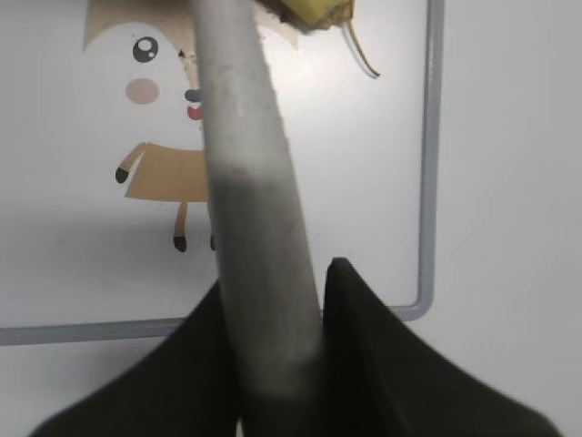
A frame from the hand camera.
Of the two, pixel [405, 88] and pixel [185, 348], which is closest to the camera?
=> pixel [185, 348]
the camera and pixel [323, 157] less than 50cm apart?
=> yes
Distance of pixel [396, 115] relative to pixel [185, 348], in centimetres?
=> approximately 15.3cm
Pixel [490, 173] is less than 9cm from camera, true?
=> no
